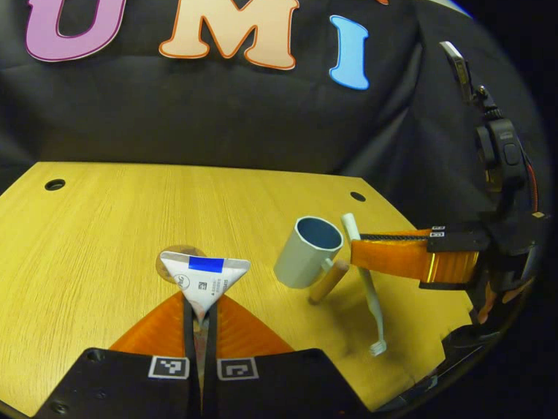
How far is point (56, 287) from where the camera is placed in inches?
7.51

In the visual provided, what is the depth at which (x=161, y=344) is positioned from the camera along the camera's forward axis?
0.07 meters

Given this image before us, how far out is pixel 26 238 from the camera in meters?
0.21

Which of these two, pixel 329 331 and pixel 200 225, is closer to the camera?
pixel 329 331

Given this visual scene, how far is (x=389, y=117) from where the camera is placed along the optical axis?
77.7cm

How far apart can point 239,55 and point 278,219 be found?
1.523 feet

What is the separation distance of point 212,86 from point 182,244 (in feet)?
1.43

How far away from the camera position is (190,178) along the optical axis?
0.55 m

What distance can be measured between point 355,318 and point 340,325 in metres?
0.04

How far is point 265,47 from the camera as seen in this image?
47.0 cm

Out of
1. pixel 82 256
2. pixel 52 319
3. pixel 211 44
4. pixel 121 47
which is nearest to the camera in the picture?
pixel 52 319

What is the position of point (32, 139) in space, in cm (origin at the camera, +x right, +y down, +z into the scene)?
(-62.0, -21.2, 32.2)

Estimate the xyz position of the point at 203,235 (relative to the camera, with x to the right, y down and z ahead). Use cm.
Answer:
(-13.1, 5.2, 39.4)

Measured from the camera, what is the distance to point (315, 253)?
0.31 metres

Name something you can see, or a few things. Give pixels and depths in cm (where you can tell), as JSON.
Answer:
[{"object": "coaster", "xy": [162, 268]}, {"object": "toothpaste", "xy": [204, 278], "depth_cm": 12.2}, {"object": "cup", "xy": [309, 251], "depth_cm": 30.6}, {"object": "counter", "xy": [66, 252], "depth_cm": 24.2}]

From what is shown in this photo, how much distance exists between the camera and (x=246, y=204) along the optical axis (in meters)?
0.52

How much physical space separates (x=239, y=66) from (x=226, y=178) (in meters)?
0.34

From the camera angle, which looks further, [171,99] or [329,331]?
[171,99]
